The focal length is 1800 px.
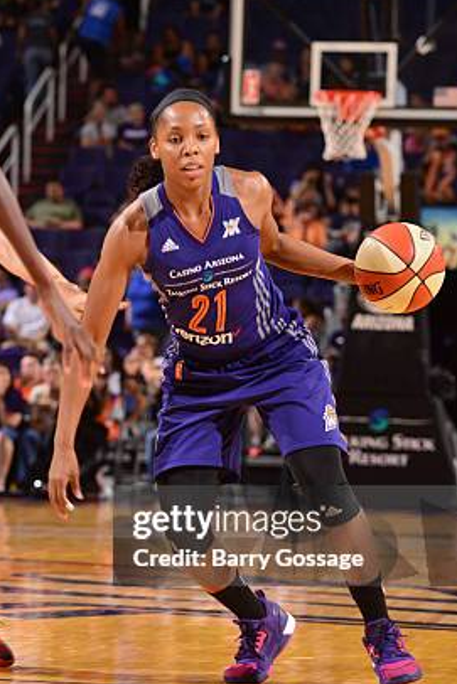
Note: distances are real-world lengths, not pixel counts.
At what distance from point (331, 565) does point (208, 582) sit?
2.91m

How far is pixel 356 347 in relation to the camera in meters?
13.6

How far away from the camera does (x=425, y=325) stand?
13.6m

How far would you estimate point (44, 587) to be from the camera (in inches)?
339

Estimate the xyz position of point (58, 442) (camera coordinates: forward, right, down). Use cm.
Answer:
(558, -53, 31)

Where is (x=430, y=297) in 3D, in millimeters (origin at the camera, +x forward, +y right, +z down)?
(6409, 719, -159)

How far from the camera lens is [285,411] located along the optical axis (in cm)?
600

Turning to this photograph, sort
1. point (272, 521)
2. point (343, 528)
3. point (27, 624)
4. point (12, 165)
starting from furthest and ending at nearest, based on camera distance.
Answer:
point (12, 165) > point (272, 521) > point (27, 624) > point (343, 528)

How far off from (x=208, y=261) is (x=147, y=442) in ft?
29.2

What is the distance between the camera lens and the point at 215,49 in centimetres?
1996

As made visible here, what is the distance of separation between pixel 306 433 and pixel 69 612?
2.20 m

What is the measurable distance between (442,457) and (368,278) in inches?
296

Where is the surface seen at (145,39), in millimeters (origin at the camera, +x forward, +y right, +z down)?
(21076, -967, -3543)

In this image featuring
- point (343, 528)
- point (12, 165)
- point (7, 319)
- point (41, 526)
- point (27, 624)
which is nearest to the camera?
point (343, 528)

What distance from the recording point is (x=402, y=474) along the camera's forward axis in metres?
13.6

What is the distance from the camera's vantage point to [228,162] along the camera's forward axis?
705 inches

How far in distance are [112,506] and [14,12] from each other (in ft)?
30.8

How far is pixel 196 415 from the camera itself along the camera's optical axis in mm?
6079

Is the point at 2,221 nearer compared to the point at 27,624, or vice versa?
the point at 2,221

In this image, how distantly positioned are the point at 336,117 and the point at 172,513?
7.86 metres

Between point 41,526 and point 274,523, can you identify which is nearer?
point 274,523

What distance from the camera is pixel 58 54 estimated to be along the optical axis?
21.3 m

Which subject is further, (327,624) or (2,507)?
(2,507)
